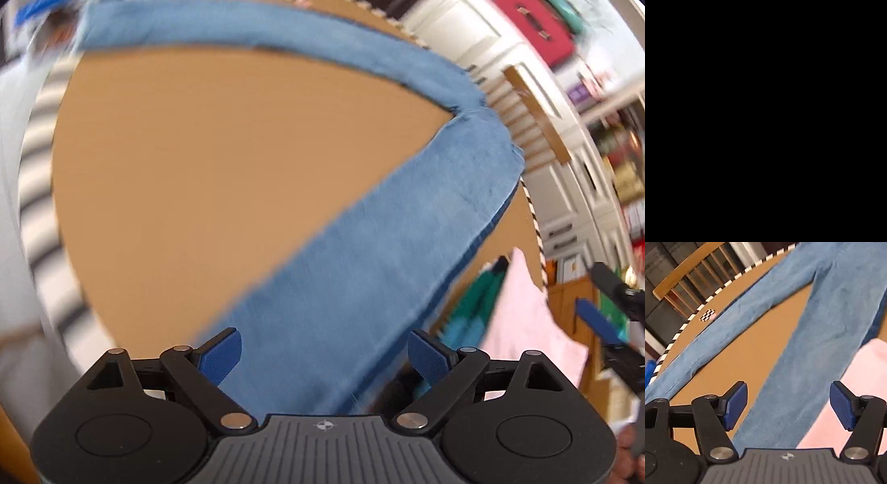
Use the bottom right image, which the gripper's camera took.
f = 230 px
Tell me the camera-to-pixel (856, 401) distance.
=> approximately 9.5 cm
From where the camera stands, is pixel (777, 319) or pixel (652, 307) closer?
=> pixel (777, 319)
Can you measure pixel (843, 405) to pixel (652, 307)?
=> approximately 216.3 cm
